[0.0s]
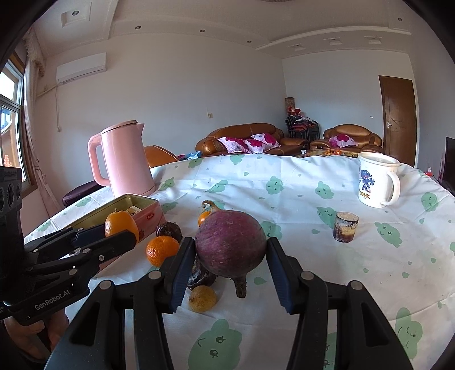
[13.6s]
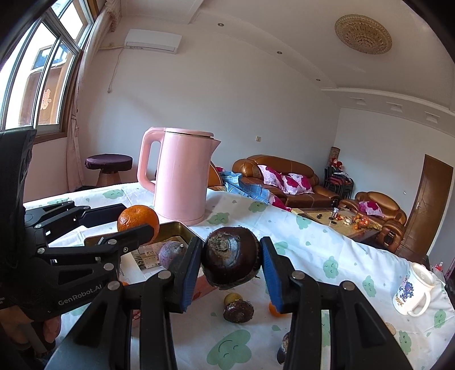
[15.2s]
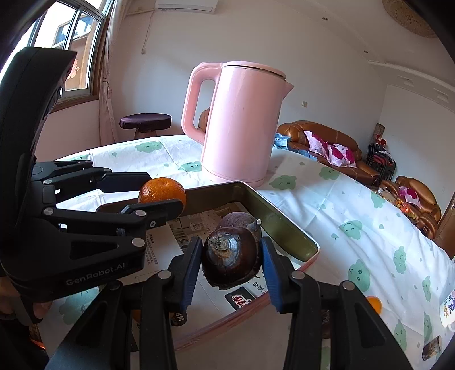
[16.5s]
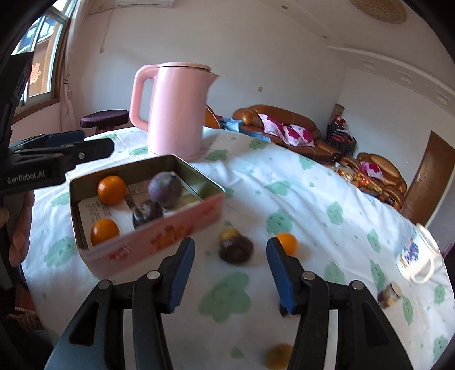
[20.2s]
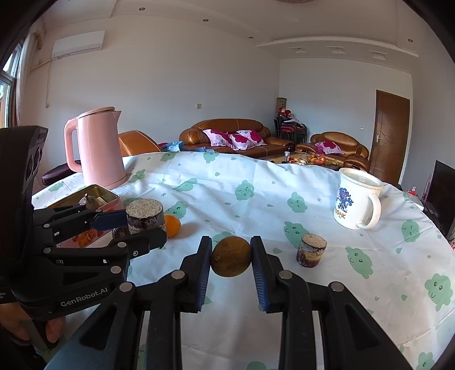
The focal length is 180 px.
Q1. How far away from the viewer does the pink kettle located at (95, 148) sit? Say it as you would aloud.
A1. Thirty-five centimetres

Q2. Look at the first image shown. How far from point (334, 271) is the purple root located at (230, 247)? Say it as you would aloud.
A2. Fifteen centimetres

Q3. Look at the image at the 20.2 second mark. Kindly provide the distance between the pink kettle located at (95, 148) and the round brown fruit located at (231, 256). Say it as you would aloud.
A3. Forty-six centimetres

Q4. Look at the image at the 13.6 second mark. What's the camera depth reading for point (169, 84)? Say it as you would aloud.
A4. One hundred ninety-eight centimetres

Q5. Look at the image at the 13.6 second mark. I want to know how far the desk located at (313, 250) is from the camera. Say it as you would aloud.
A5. Thirty-eight centimetres

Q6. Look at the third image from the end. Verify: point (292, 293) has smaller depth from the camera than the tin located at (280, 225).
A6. Yes

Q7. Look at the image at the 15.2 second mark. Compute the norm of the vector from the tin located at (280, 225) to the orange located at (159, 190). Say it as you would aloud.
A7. Fourteen centimetres

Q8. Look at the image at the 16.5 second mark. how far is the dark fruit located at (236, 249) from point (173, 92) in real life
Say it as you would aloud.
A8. Thirty-two centimetres

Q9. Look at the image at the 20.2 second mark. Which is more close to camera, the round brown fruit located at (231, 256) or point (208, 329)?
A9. The round brown fruit located at (231, 256)

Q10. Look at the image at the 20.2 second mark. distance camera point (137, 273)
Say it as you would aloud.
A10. Eighteen centimetres

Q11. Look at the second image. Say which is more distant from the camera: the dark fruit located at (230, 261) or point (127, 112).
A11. Point (127, 112)

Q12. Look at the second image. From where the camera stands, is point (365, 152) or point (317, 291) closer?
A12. Point (317, 291)

